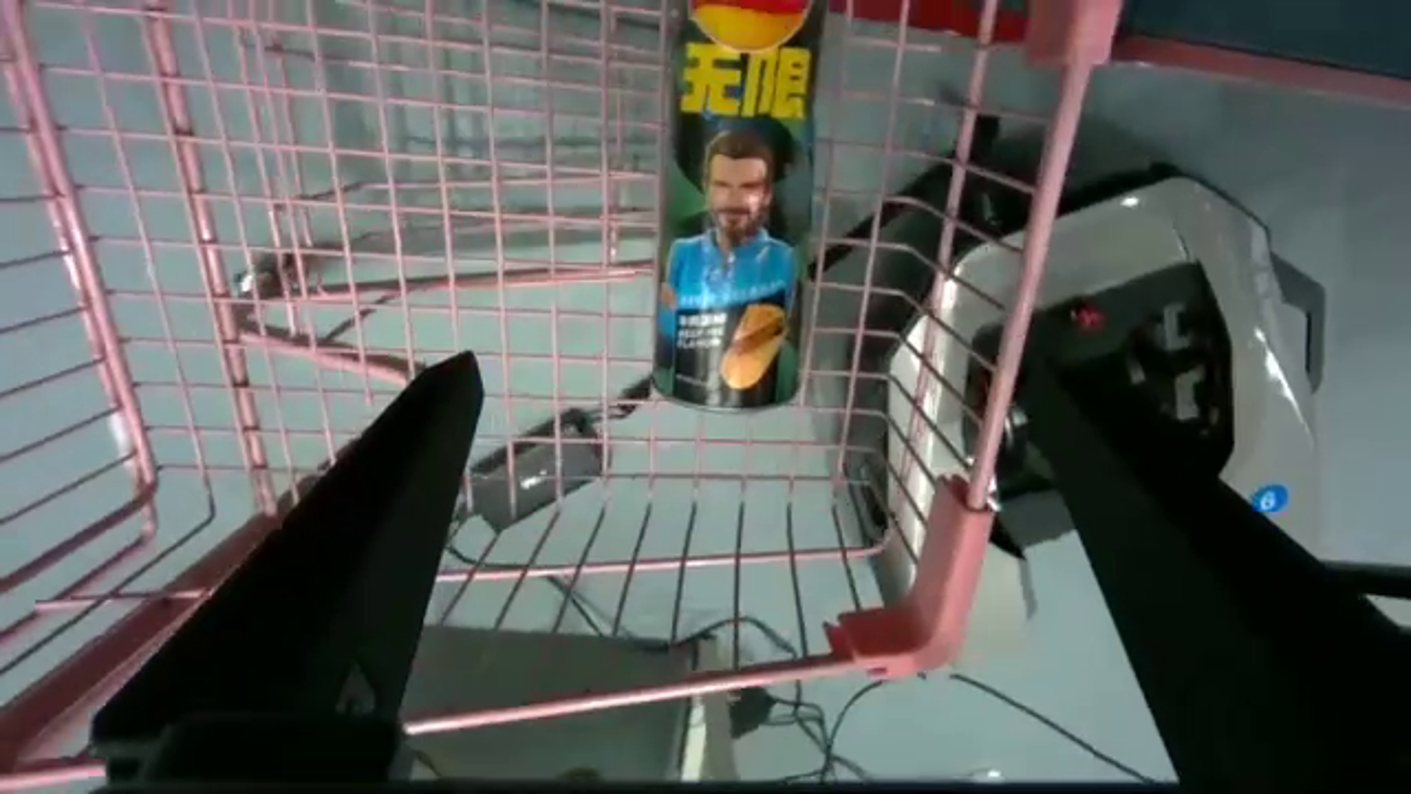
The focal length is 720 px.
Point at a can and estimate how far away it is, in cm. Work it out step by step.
Pixel: (737, 168)
Edge pixels: (665, 197), (812, 207)
Size in pixels = √((812 − 665)² + (207 − 197)²) = 147 px
True size ≈ 5.7 cm
Distance = focal length × true size ÷ size in pixels = 720 × 5.7 ÷ 147 = 27.9 cm
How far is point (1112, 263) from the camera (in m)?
0.78
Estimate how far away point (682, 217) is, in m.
0.28
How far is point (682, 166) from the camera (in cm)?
27.0
